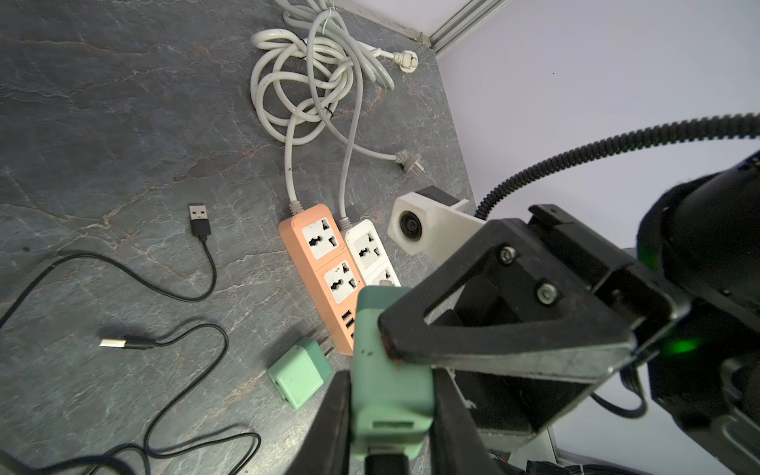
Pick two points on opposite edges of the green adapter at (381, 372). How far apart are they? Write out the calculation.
Actual size: about 2.3 cm
Opposite edges: (351, 372), (432, 373)
Size in the image = sqrt((432 - 351)^2 + (373 - 372)^2) = 81 px
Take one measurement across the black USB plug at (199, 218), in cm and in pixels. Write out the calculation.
Actual size: about 3.1 cm
Opposite edges: (198, 204), (202, 240)
Size in the image = sqrt((202 - 198)^2 + (240 - 204)^2) = 36 px
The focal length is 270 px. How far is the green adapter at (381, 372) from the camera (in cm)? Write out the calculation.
Distance = focal length * actual size / size in the image = 270 * 2.3 / 81 = 7.7 cm
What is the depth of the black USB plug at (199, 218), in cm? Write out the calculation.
Distance = focal length * actual size / size in the image = 270 * 3.1 / 36 = 23.2 cm
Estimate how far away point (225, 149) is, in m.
0.261
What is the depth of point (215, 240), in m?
0.242
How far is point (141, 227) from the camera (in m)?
0.209
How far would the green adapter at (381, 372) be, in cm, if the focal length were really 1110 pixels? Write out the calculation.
Distance = focal length * actual size / size in the image = 1110 * 2.3 / 81 = 31.5 cm
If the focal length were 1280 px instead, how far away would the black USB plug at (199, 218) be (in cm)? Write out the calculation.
Distance = focal length * actual size / size in the image = 1280 * 3.1 / 36 = 110.2 cm
